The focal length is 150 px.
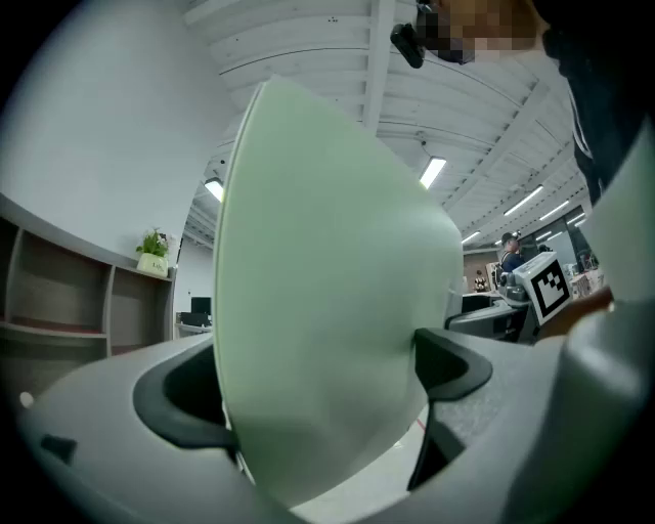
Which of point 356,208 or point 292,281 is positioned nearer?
point 292,281

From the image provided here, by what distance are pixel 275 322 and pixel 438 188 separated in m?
3.33

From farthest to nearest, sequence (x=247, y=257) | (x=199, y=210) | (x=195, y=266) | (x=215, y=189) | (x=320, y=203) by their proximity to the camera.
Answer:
(x=195, y=266) → (x=199, y=210) → (x=215, y=189) → (x=320, y=203) → (x=247, y=257)

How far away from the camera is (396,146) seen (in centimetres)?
163.0

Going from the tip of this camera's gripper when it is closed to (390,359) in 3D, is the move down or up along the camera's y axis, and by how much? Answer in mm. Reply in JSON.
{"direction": "down", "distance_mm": 25}

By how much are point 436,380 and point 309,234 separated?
0.446ft

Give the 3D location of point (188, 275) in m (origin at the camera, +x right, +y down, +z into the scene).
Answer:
(-3.619, 0.438, 3.260)

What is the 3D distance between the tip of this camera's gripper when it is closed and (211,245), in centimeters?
487.0

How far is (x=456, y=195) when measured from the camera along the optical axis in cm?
239.2

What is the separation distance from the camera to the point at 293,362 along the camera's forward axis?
0.224 ft

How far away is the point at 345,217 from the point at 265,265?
0.179ft

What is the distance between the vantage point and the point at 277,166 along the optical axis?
7.1 cm

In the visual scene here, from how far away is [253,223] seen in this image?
0.06 metres

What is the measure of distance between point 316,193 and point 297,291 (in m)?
0.05

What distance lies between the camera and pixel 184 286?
10.121ft

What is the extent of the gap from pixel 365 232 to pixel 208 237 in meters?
4.78

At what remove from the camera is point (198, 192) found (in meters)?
2.04

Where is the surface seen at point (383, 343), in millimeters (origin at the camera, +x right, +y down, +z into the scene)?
(41, 61, 100)

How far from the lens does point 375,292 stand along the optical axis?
9.9 centimetres

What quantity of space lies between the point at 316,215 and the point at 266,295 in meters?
0.05

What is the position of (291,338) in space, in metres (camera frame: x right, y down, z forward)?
(-0.017, 0.038, 0.069)

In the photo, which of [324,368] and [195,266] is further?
[195,266]

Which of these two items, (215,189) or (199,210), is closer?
(215,189)

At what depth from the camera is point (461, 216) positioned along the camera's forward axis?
302.1 centimetres

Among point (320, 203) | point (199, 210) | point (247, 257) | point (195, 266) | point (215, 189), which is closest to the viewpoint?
point (247, 257)

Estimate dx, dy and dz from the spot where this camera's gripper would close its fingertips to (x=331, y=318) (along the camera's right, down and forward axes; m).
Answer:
(-0.006, -0.021, -0.029)

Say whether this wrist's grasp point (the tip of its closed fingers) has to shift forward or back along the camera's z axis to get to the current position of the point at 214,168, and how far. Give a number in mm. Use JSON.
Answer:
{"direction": "forward", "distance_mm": 1561}
